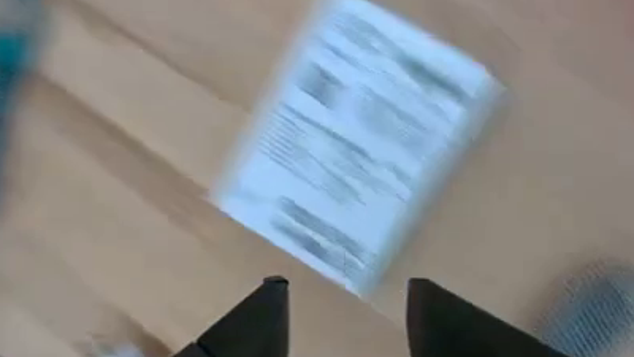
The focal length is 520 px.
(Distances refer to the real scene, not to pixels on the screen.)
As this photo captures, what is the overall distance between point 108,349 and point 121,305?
3.2 centimetres

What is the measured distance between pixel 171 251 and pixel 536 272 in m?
0.18

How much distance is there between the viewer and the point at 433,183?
23.8cm

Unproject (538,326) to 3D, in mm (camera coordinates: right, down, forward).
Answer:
(102, 68, 236)

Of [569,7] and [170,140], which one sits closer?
[569,7]

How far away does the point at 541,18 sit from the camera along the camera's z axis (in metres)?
0.22

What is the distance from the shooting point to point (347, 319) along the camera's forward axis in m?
0.26

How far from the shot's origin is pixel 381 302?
252mm

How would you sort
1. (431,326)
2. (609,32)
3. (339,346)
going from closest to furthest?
(431,326) < (609,32) < (339,346)

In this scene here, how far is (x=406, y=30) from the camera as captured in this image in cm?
21.5

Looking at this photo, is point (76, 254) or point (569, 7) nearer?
point (569, 7)

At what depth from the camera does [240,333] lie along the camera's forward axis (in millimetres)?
75

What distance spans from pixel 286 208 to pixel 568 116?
0.13 meters

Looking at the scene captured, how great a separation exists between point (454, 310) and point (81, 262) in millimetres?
262

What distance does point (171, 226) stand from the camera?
0.27m

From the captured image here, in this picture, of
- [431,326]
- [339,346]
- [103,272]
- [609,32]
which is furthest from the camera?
[103,272]

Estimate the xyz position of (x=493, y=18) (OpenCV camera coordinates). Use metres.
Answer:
(0.074, -0.067, 0.224)

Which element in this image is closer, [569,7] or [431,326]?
[431,326]

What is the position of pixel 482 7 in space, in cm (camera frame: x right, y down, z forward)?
(7.0, -7.2, 22.4)

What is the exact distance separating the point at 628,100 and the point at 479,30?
0.07 m

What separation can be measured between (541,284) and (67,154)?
25.5 cm

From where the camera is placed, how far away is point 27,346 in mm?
310

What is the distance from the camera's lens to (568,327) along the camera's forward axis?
0.23 m
